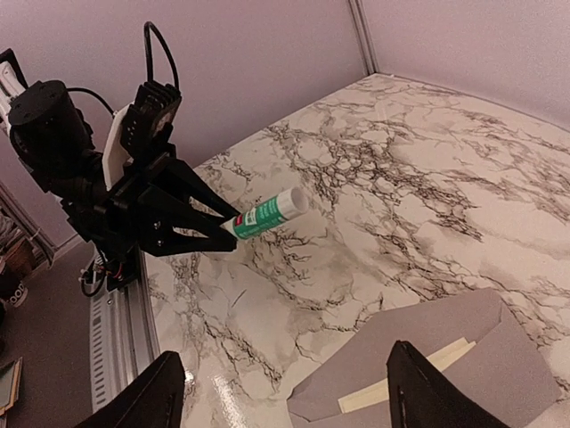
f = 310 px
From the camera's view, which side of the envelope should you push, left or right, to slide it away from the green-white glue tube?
left
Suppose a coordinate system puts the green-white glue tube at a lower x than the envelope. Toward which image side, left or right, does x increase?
right
